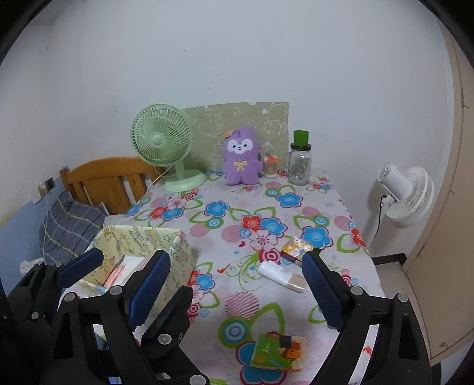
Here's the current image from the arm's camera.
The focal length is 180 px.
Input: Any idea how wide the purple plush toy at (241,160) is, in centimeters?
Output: 13.3 cm.
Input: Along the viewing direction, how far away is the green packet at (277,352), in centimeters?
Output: 17.9 cm.
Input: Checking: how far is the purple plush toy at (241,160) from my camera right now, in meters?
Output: 0.626 m.
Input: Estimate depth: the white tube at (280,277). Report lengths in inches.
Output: 11.9 in.
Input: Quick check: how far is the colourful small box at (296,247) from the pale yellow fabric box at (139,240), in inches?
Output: 12.6 in.
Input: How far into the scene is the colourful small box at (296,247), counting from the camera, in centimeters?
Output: 34.6 cm.
